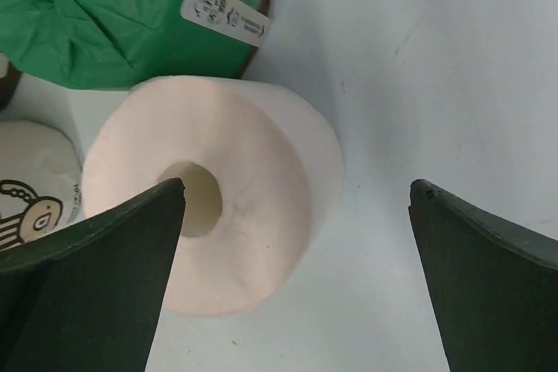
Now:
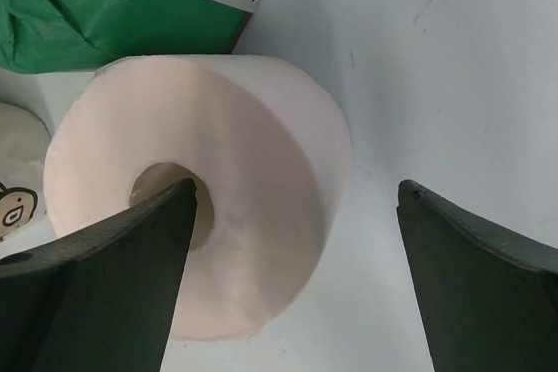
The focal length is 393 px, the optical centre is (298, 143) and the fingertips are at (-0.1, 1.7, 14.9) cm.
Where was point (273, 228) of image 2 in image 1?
[271, 216]
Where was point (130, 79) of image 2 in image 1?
[159, 94]
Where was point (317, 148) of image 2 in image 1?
[309, 153]
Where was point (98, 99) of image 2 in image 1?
[132, 110]
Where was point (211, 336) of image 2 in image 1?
[215, 313]
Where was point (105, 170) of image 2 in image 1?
[135, 169]
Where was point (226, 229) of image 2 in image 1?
[233, 217]
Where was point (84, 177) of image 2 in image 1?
[118, 175]
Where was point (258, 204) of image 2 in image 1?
[259, 196]
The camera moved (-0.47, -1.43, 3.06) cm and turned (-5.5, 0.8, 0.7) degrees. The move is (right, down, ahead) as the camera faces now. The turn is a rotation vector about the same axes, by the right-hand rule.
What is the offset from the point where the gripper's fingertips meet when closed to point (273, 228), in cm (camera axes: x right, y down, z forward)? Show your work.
In image 1: (271, 216)
Lens distortion: small
With the camera's turn undone = (271, 216) rotated by (5.5, -0.8, -0.7) degrees = (267, 178)
Parallax in y = 178 - 228 = -50 px
Pixels from centre = 178 - 143 = 35 px
Depth = (focal length * move down - pixels from centre * move ahead) / parallax = (393 * (-1.43) - 35 * 3.06) / (-50) = (-561.99 - 107.1) / (-50) = -669.09 / (-50) = 13.4 cm
Right of the camera = (x - centre x) * depth / focal length = (273 - 298) * 13.4 / 393 = -0.9 cm
Down from the camera = (y - centre y) * depth / focal length = (228 - 143) * 13.4 / 393 = 2.9 cm
Offset = (right, down, depth) - fingertips = (-0.9, 2.9, 13.4) - (-0.1, 1.7, 14.9) = (-0.8, 1.2, -1.5) cm
Is that point where the fingertips would close? yes
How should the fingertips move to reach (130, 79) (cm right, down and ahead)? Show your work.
In image 1: (159, 94)
Lens distortion: small
With the camera's turn undone = (159, 94) rotated by (5.5, -0.8, -0.7) degrees = (150, 57)
Parallax in y = 57 - 79 = -22 px
Pixels from centre = 57 - 143 = -86 px
Depth = (focal length * move down - pixels from centre * move ahead) / parallax = (393 * (-1.43) - (-86) * 3.06) / (-22) = (-561.99 - (-263.16)) / (-22) = -298.83 / (-22) = 13.6 cm
Right of the camera = (x - centre x) * depth / focal length = (130 - 298) * 13.6 / 393 = -5.8 cm
Down from the camera = (y - centre y) * depth / focal length = (79 - 143) * 13.6 / 393 = -2.2 cm
Offset = (right, down, depth) - fingertips = (-5.8, -2.2, 13.6) - (-0.1, 1.7, 14.9) = (-5.7, -3.9, -1.3) cm
Is that point where the fingertips would close? no
